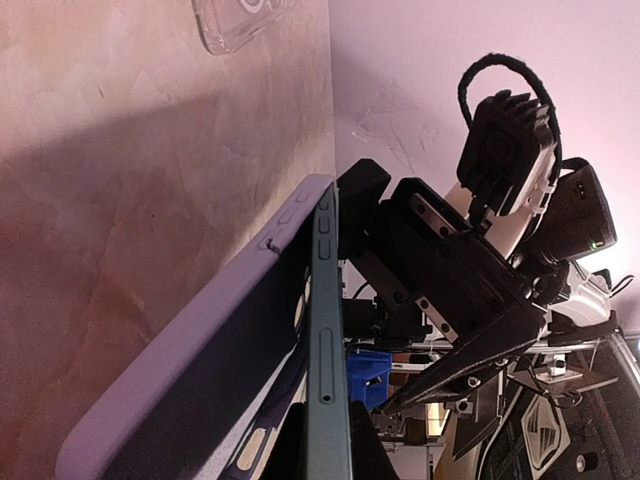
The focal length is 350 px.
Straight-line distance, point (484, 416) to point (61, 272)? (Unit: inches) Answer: 36.0 inches
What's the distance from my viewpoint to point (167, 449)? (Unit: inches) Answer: 2.5 inches
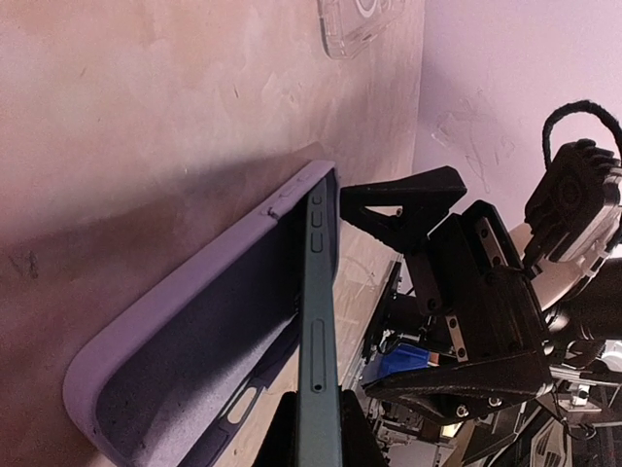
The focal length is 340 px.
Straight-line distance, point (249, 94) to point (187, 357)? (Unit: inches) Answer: 3.3 inches
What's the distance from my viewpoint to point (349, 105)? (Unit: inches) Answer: 7.7 inches
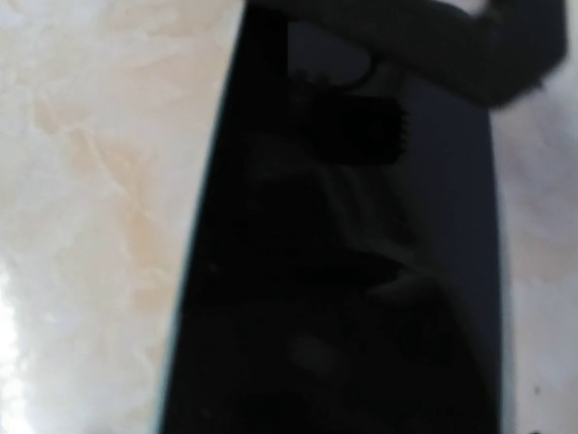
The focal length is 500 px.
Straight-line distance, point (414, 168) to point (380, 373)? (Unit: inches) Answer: 2.0 inches
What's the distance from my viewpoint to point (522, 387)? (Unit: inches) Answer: 4.2 inches
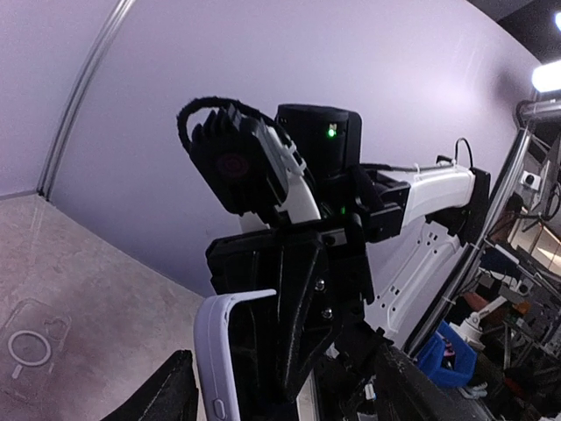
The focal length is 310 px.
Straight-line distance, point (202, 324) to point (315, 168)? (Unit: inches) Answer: 7.1 inches
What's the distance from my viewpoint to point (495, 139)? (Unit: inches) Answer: 24.8 inches
